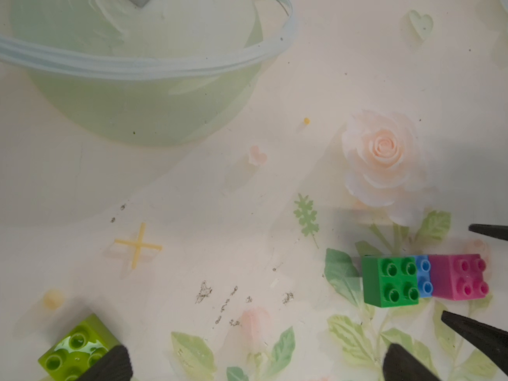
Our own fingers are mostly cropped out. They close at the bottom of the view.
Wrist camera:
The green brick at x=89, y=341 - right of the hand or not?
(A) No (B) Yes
A
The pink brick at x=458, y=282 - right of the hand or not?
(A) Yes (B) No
A
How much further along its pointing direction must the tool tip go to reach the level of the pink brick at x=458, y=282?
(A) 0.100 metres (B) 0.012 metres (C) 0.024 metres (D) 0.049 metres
A
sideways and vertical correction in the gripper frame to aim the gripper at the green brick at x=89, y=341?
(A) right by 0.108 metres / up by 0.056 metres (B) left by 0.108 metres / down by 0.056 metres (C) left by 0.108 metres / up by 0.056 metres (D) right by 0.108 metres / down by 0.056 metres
B
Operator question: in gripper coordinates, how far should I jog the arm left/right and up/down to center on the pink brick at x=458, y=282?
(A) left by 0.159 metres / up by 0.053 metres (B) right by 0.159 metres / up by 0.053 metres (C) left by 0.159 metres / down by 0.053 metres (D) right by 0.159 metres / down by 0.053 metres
D
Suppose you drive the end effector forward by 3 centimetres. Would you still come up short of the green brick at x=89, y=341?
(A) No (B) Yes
B
